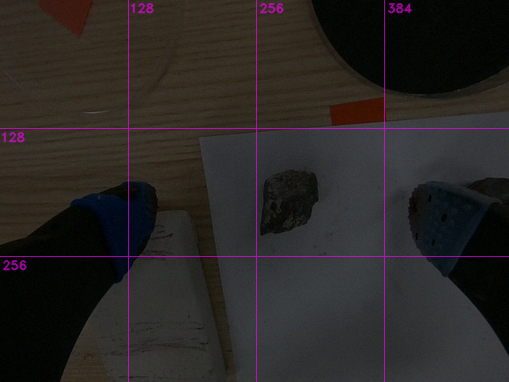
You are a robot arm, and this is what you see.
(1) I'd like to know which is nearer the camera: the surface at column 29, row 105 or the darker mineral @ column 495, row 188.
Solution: The darker mineral @ column 495, row 188, by the look of it.
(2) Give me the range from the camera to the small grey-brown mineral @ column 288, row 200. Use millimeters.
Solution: It's 110 mm away.
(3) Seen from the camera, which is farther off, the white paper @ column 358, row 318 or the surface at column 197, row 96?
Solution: The white paper @ column 358, row 318 is the farther one.
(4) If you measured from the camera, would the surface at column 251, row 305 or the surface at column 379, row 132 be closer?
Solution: The surface at column 379, row 132 is closest.
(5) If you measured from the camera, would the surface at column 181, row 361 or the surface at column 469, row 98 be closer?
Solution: Going with the surface at column 469, row 98.
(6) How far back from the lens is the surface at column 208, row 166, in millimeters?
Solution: The surface at column 208, row 166 sits about 133 mm away.
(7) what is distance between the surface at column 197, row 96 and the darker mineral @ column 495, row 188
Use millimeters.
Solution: About 112 mm.
